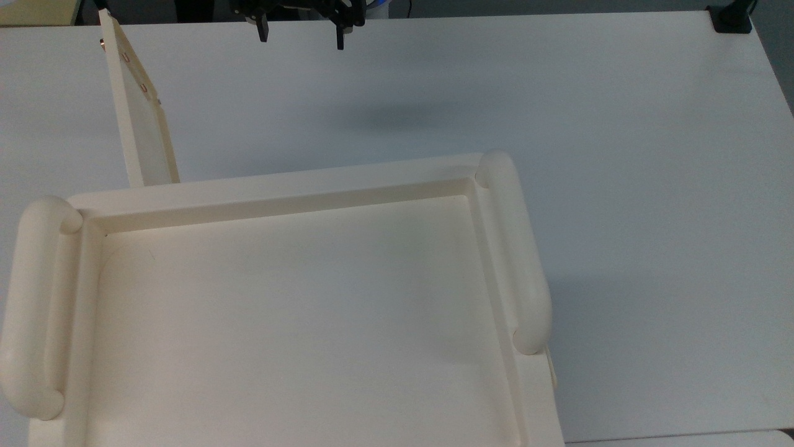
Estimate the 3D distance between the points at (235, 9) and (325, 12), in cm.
10.5
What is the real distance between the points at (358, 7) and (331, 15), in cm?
3.2
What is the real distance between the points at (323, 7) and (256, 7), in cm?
7.9
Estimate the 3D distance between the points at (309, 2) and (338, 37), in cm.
6.5
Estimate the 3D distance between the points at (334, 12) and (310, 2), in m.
0.032
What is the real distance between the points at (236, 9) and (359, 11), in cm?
14.1
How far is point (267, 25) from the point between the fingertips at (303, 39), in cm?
4.5
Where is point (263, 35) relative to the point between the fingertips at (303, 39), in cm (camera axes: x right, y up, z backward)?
-4.4, -0.1, 1.8
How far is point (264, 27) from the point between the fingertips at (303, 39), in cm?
4.9
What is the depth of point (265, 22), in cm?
66.3
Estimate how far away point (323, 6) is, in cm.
60.7
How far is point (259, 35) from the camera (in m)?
0.669
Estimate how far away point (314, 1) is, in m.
0.598
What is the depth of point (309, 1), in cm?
59.8
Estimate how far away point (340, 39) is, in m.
0.660
